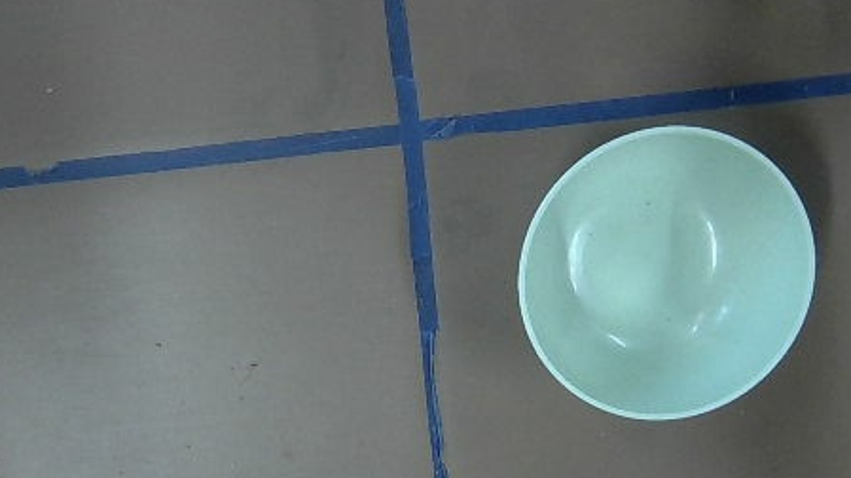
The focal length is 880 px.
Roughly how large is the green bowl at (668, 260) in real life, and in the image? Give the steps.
Physical size ≈ 13.4 cm
Opposite edges: (520, 273), (814, 273)
Size in the image = 814 - 520 = 294 px
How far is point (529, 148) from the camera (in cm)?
43.8
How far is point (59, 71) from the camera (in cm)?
42.5
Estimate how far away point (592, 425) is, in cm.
47.2
